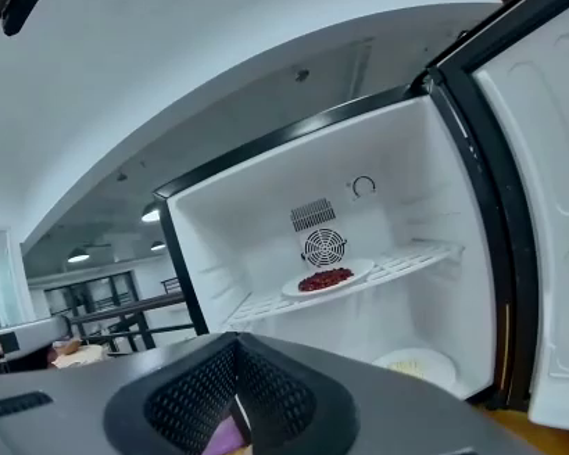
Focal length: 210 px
Q: Tell me if the spot at (118, 70) is nearer to the camera than 48 cm. Reply YES or NO.
A: NO
Q: Along the viewing direction, how far away is the spot at (249, 271) (cm)? Digits only.
A: 45
Q: What's the depth to the spot at (90, 140) (cm)? Digits only.
A: 123
